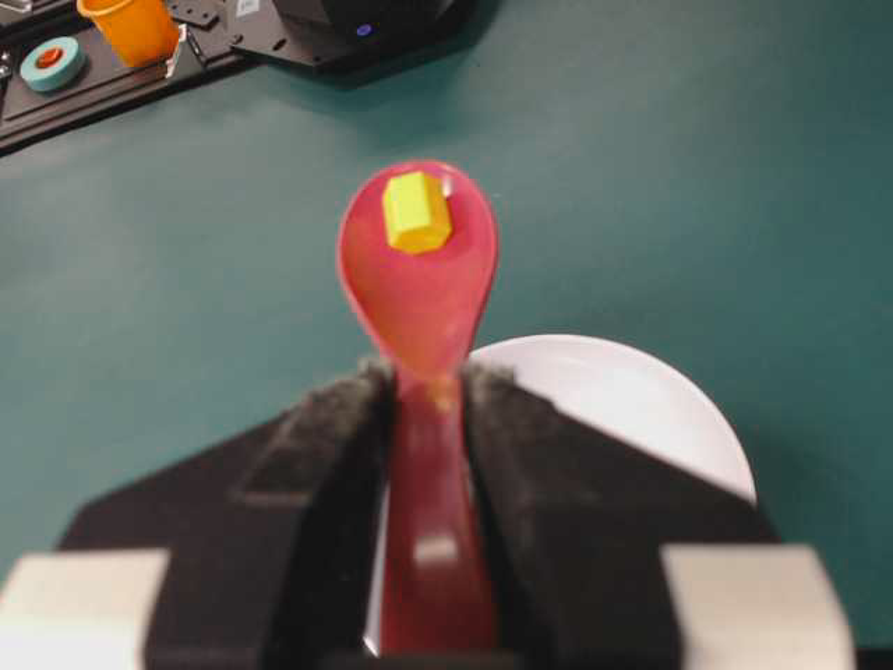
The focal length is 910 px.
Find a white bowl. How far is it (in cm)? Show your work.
Pixel: (628, 405)
Edge pixels: (512, 339), (743, 448)
Apparent size = √((743 − 512)² + (448 − 339)²) = 255 px
True size ≈ 10.0 cm
Distance from the camera = focal length × true size ÷ apparent size = 910 × 10.0 ÷ 255 = 35.7 cm
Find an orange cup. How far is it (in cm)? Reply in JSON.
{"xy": [130, 28], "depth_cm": 65.6}
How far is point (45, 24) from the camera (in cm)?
75.0
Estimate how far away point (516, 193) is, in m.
0.511
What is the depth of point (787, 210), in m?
0.456
